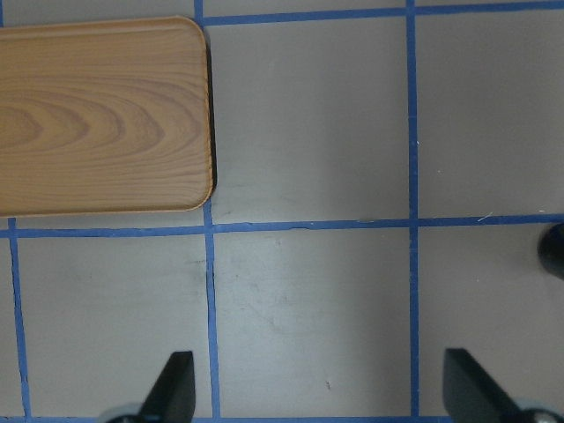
Between the spot at [414, 100] and the spot at [538, 197], how far is it? In cm, please.
Answer: 18.1 cm
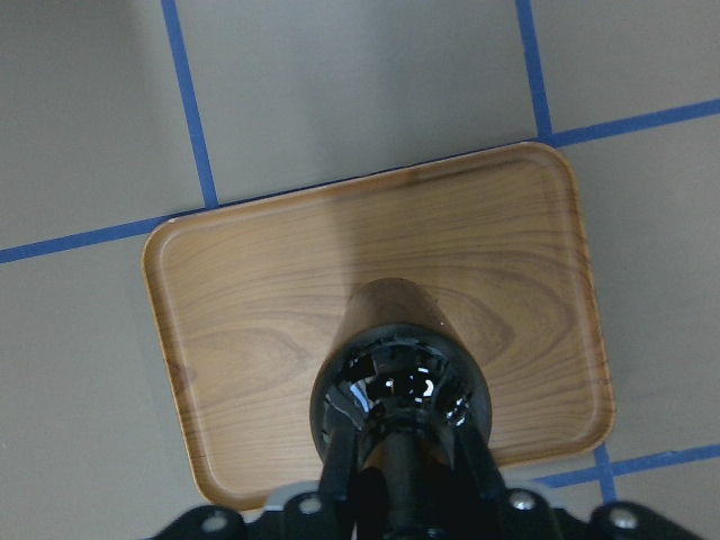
Between the spot at [378, 35] and the spot at [34, 287], how far is it? In cm, please.
Answer: 31.7 cm
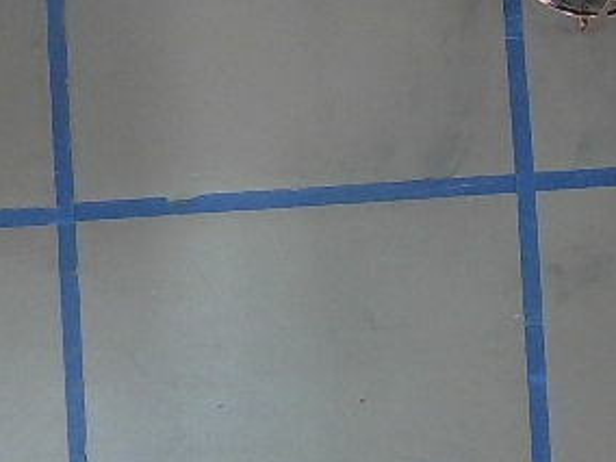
Between the spot at [521, 70] and the spot at [263, 391], how far is it? In cm, please.
Answer: 21.8 cm
